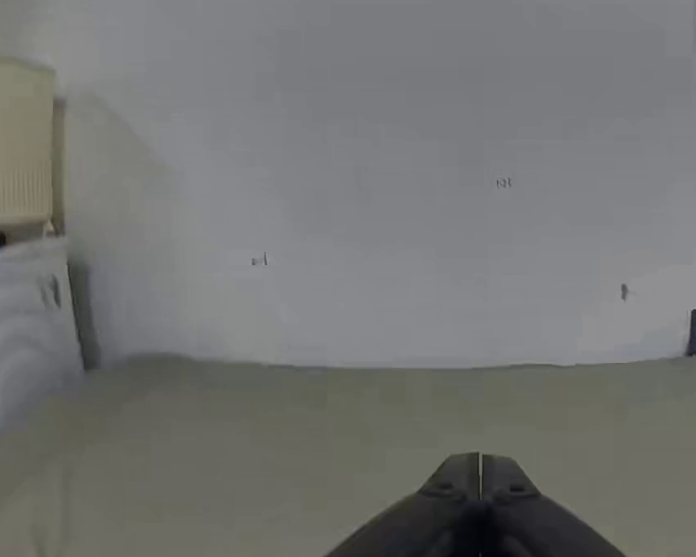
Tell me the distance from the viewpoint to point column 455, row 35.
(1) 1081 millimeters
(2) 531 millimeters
1
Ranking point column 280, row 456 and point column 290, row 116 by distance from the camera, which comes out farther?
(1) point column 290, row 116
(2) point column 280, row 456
1
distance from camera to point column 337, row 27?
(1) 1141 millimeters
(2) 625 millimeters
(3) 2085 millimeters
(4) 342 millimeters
1
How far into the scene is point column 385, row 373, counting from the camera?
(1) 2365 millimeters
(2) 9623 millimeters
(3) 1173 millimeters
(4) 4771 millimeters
3
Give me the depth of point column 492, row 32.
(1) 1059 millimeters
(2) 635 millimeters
1
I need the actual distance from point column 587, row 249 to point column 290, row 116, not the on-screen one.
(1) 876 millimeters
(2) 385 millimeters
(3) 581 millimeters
1
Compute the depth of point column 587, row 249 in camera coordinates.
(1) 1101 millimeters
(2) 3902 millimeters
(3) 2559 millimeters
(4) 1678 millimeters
1
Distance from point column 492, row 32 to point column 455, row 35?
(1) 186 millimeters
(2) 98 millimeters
2
